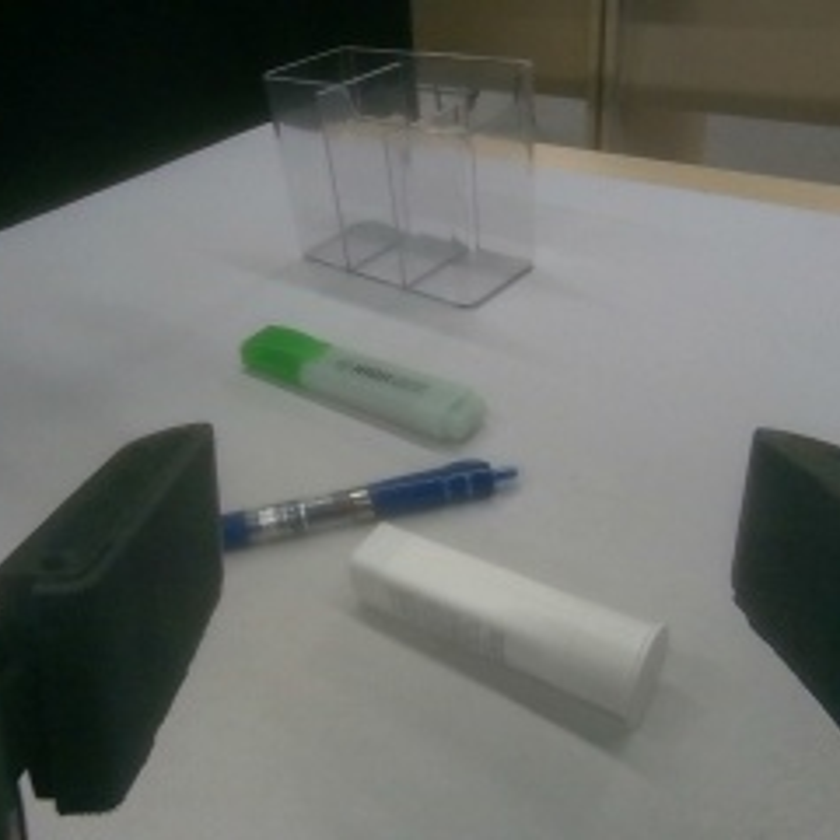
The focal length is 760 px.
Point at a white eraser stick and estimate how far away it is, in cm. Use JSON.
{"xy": [505, 621], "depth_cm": 19.9}
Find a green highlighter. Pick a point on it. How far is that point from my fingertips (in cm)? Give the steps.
Where the fingertips would meet: pixel (468, 464), depth ≈ 11.2 cm
Green highlighter: pixel (365, 379), depth ≈ 31.0 cm
Forward = object depth − fingertip depth = 31.0 − 11.2 = 19.8 cm
Right of the fingertips ≈ -2.6 cm
Down from the fingertips ≈ -2.3 cm
Straight-line distance = √(forward² + right² + down²) = √(19.8² + (-2.6)² + (-2.3)²) = 20.1 cm
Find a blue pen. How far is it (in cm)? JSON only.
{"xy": [369, 505], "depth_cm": 26.3}
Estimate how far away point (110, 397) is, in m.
0.34
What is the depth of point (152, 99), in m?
0.71
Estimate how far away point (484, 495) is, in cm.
26.8
